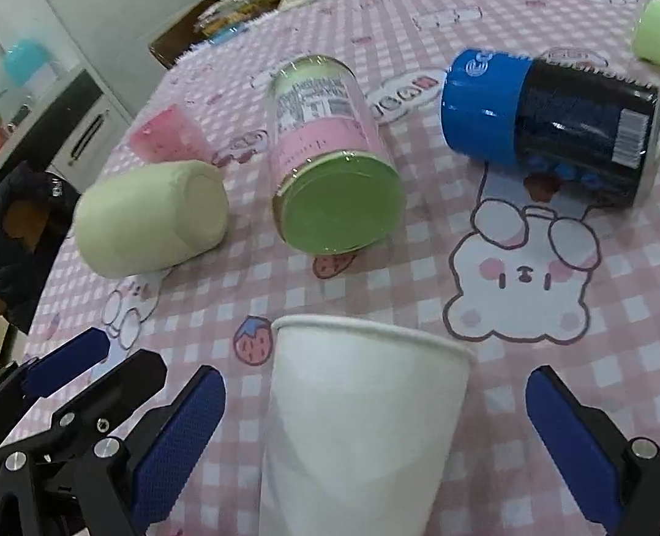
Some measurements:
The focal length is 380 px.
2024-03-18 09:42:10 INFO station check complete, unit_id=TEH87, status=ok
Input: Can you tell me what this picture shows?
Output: A robot gripper is poised around a white cup on a table covered with a patterned cloth, with several other containers lying nearby.
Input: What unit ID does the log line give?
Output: TEH87
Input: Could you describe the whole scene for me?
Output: A table with a checked, cartoon-printed cloth holds a white cup in the foreground, between black gripper fingers with dark blue pads. Behind it are a pale green cup-like object on its side, a green and pink container, a blue and black container on its side, and a small pink object. Part of a room with a drawer and some clutter is visible in the background.
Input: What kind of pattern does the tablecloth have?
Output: It has a pink and white checked pattern with cartoon animals and strawberries.
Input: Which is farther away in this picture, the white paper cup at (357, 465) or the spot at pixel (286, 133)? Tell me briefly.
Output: The spot at pixel (286, 133), I'd say.
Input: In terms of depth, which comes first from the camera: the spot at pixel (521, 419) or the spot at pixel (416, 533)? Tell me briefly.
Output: The spot at pixel (416, 533) is nearer the lens.
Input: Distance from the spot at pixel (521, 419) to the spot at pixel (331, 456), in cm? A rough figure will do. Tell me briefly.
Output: Straight line: 8 centimetres.
